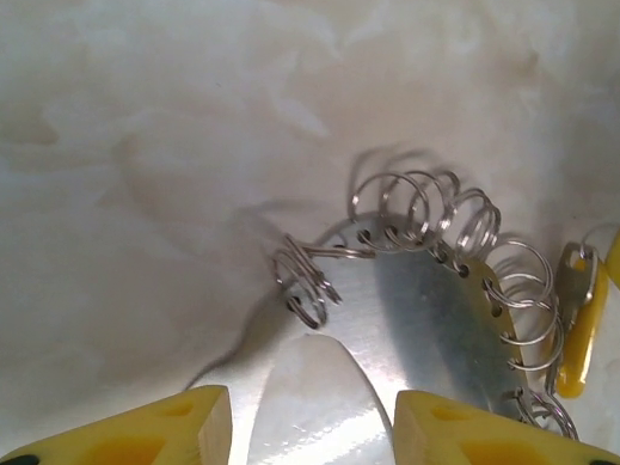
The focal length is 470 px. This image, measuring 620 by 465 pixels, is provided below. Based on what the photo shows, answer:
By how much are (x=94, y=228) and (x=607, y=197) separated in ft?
0.579

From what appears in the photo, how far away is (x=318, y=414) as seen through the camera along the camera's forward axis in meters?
0.135

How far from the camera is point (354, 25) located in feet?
0.455

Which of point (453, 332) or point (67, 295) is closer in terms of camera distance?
point (67, 295)

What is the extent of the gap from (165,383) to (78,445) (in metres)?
0.053

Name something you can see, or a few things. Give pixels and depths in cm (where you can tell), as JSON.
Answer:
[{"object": "small key", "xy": [576, 331], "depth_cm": 15.9}, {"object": "flat grey metal hoop", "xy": [419, 312]}]

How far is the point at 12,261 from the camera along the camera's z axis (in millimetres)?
108

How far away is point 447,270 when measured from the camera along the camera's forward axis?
15.0 centimetres

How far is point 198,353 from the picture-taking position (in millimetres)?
123

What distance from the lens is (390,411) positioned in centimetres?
14.3

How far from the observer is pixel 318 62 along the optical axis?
5.30 inches

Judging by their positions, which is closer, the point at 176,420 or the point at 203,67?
the point at 176,420

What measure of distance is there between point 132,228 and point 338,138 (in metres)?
0.062

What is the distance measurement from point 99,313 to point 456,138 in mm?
117

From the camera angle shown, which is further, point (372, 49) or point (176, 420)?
point (372, 49)

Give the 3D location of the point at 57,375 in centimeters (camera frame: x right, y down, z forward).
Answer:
(-6.0, 3.4, 11.1)

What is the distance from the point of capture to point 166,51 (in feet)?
0.394

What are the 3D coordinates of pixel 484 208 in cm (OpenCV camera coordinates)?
(5.8, -0.8, 15.6)
